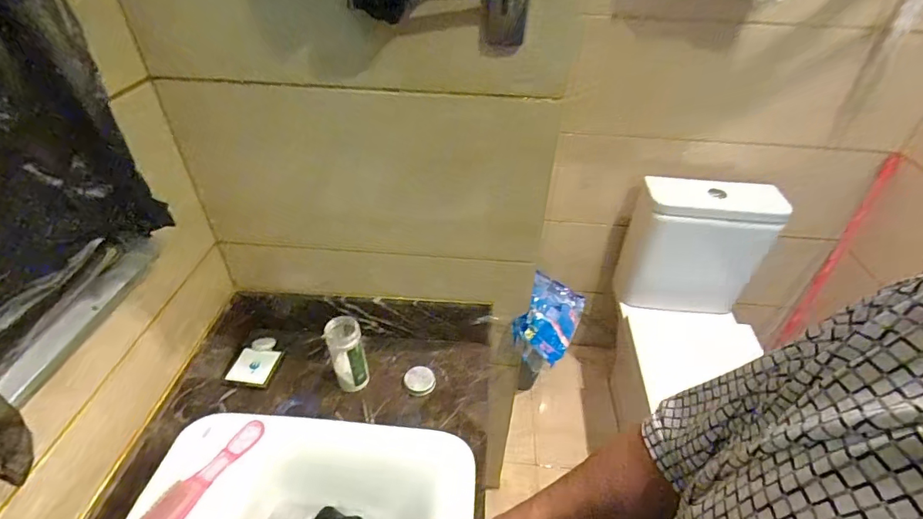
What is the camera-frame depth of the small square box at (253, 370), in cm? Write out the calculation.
Opposite edges: (223, 380), (282, 353)
True size across the view ≈ 12.8 cm
Size in the image = √((282 - 223)² + (380 - 353)²) = 65 px
Focal length ≈ 460 px
Depth = focal length × true size / size in the image = 460 × 12.8 / 65 = 90.6 cm
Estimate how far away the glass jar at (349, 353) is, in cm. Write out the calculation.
Opposite edges: (336, 316), (360, 390)
True size across the view ≈ 14.3 cm
Size in the image = √((360 - 336)² + (390 - 316)²) = 78 px
Depth = focal length × true size / size in the image = 460 × 14.3 / 78 = 84.3 cm
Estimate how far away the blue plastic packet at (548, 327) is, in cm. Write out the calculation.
Opposite edges: (564, 284), (527, 363)
True size across the view ≈ 19.4 cm
Size in the image = √((564 - 527)² + (363 - 284)²) = 87 px
Depth = focal length × true size / size in the image = 460 × 19.4 / 87 = 102.6 cm
